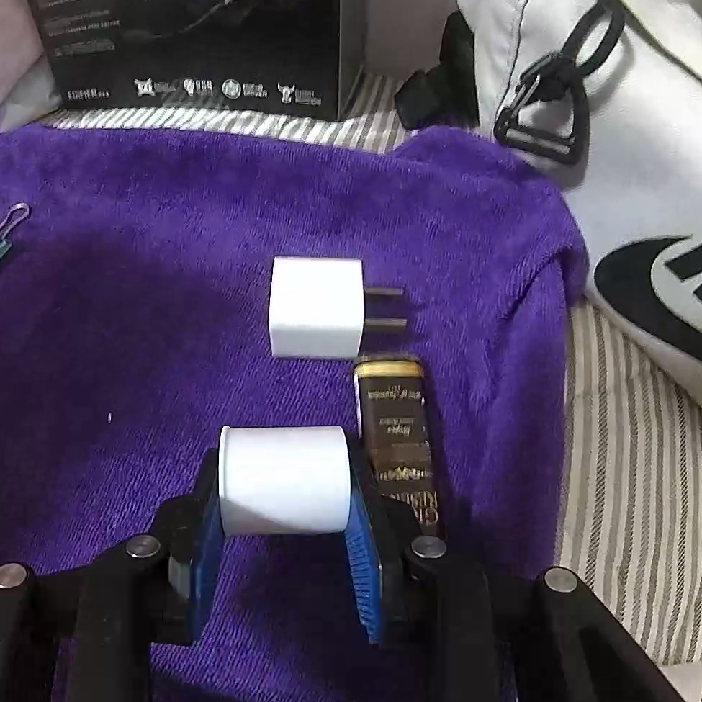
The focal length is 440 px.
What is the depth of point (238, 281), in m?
0.168
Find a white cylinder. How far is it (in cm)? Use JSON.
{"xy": [282, 479], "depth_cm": 10.1}
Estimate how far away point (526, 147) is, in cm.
11.8
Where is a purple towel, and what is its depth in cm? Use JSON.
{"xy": [122, 343], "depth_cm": 15.7}
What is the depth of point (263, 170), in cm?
16.9
